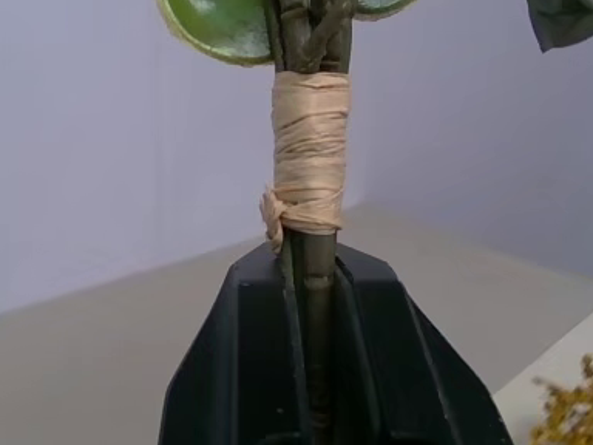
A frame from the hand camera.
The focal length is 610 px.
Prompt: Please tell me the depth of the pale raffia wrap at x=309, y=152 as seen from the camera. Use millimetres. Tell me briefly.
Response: From the viewpoint of this photo, the pale raffia wrap at x=309, y=152 is 89 millimeters away.

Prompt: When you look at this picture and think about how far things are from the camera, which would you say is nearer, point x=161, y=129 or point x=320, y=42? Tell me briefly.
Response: Depth-wise, of point x=161, y=129 and point x=320, y=42, the nearer is point x=320, y=42.

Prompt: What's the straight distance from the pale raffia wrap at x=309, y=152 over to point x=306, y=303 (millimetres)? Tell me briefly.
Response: The real-world distance between the pale raffia wrap at x=309, y=152 and point x=306, y=303 is approximately 22 millimeters.

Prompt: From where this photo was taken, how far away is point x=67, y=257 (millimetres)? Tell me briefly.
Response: The z-distance from the camera to point x=67, y=257 is 608 millimeters.

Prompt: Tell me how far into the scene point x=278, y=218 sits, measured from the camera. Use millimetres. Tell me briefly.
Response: From the lens, point x=278, y=218 is about 89 millimeters away.

